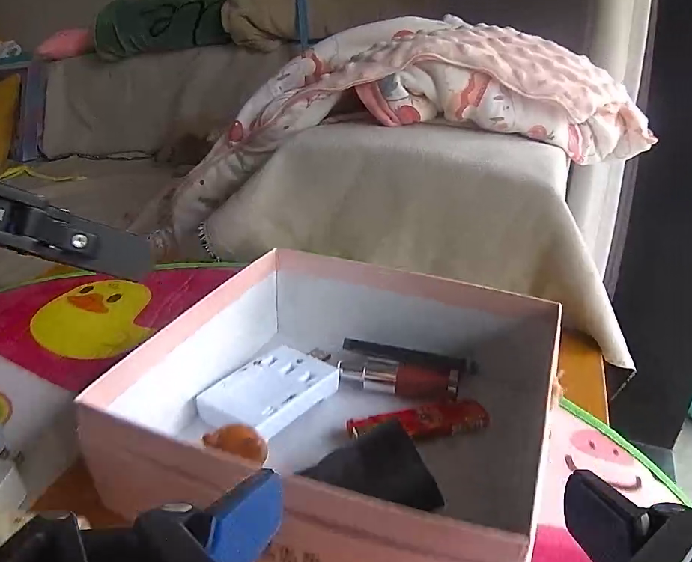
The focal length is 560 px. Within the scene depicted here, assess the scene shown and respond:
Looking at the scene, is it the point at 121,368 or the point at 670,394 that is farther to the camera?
the point at 670,394

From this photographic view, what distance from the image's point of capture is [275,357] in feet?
1.140

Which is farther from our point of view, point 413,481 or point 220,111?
point 220,111

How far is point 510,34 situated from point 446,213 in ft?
0.617

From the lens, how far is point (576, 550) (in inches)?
8.94

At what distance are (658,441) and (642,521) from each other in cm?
115.7

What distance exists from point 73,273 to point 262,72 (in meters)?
0.773

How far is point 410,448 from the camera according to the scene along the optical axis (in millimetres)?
231

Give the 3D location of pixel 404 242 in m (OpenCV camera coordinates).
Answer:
(0.049, -0.034, 0.477)

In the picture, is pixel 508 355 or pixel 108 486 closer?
pixel 108 486

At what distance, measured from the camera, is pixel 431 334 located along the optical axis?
35.8 centimetres

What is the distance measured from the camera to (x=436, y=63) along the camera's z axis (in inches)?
18.17

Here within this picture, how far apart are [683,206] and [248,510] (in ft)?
3.068

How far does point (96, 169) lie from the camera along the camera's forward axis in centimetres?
114.1

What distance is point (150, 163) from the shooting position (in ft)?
3.815

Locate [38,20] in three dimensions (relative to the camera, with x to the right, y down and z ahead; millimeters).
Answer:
(-1063, -902, 1543)

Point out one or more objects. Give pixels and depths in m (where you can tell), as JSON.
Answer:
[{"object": "reddish lipstick tube", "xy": [402, 378], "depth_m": 0.334}, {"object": "red lighter", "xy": [417, 420]}, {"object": "white adapter", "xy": [266, 399], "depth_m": 0.309}, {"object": "bright duck-print mat", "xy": [105, 307], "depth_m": 0.438}, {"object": "open pink box", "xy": [413, 283], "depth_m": 0.354}]

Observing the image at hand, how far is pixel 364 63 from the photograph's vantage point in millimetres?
476
